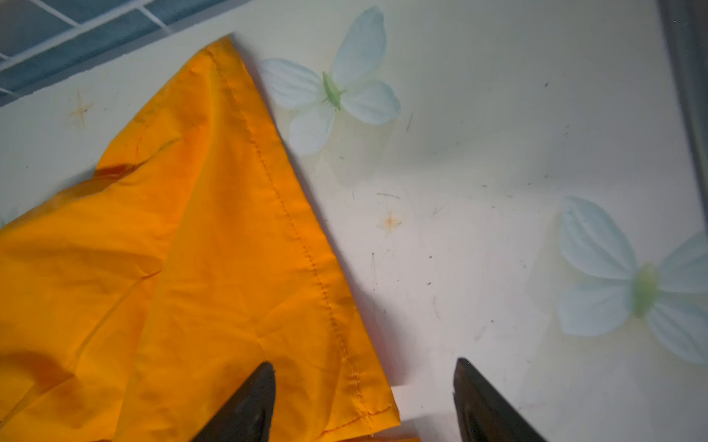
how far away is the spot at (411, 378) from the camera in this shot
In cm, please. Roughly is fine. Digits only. 19
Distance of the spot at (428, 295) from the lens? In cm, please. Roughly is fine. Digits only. 19
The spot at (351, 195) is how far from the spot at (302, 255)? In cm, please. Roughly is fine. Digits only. 6
